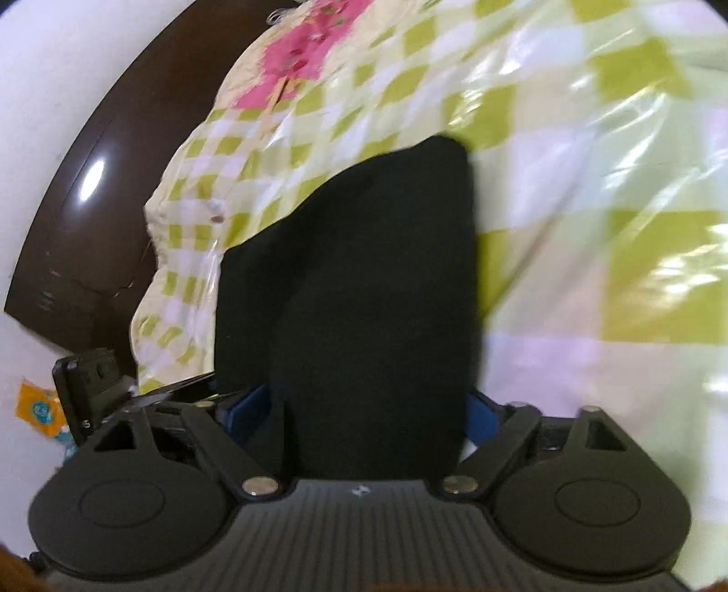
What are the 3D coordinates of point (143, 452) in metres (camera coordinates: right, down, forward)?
(-0.050, 0.033, 0.061)

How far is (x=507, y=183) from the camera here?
0.474 feet

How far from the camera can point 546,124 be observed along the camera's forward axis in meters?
0.135

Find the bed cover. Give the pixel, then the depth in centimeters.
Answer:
(591, 227), 10.8 centimeters

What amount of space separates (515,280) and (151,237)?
88.6cm

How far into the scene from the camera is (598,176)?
109 millimetres

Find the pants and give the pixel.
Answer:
[373, 273]

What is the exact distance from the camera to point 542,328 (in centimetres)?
11.5

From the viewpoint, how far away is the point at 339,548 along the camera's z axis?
0.143 ft

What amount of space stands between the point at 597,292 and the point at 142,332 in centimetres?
84.1

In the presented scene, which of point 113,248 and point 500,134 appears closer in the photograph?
point 500,134

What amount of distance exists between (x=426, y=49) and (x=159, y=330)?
709 millimetres

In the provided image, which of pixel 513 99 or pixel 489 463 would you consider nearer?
pixel 489 463

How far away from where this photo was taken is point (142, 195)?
2.523ft

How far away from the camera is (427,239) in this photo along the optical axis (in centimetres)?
14.5

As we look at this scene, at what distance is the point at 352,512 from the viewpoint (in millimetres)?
52

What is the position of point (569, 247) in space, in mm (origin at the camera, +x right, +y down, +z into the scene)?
(83, -25, 114)

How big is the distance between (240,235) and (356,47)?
0.413 meters

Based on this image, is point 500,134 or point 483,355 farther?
point 500,134
